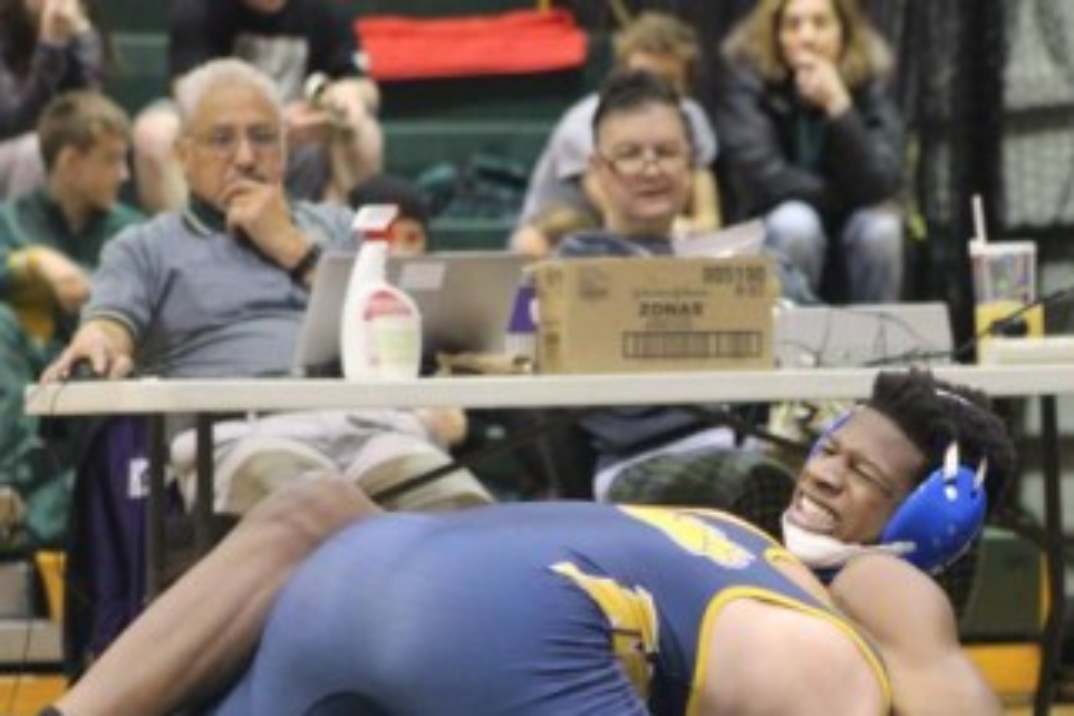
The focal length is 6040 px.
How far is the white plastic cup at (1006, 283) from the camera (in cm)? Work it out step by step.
Endpoints: (1006, 240), (1006, 337)
Physical size ≈ 18.5 cm
Size in the image = 337 - 240 = 97 px
Distance = focal length * physical size / size in the image = 6040 * 18.5 / 97 = 1152.0 cm
